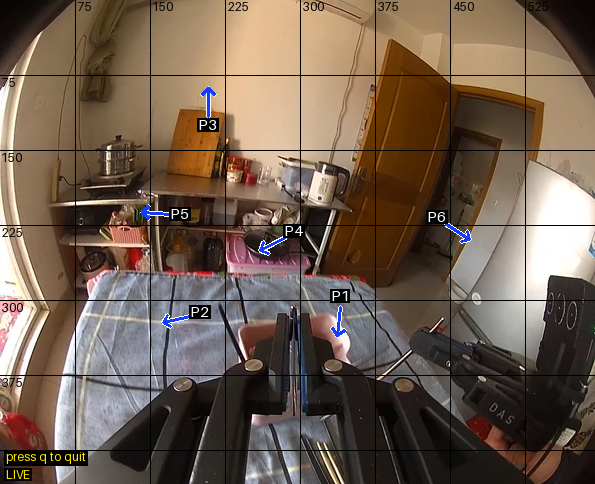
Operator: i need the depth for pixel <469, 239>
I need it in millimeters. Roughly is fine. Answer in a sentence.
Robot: The scene depth at pixel <469, 239> is 2206 mm.
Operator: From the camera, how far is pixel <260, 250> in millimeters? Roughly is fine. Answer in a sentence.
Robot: Relative to the camera, pixel <260, 250> sits at a depth of 1367 mm.
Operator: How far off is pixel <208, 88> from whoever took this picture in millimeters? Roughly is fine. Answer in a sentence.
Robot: Looking through the camera, pixel <208, 88> is about 1085 mm away.
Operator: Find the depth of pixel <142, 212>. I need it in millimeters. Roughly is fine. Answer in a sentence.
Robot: Pixel <142, 212> sits 1031 mm from the camera.
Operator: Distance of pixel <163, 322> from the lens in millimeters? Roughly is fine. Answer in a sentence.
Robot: The distance between the lens and pixel <163, 322> is 403 mm.
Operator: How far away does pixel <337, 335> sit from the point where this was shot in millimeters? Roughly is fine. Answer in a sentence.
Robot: The scene depth at pixel <337, 335> is 331 mm.
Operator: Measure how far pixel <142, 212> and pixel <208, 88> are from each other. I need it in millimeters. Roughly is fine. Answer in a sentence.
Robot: A string stretched from pixel <142, 212> to pixel <208, 88> would measure 894 mm.
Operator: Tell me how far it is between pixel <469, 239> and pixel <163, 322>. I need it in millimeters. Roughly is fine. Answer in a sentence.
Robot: Pixel <163, 322> lies at a distance from pixel <469, 239> of about 3041 mm.
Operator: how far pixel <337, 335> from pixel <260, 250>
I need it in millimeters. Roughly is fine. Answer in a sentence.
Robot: A string stretched from pixel <337, 335> to pixel <260, 250> would measure 1084 mm.
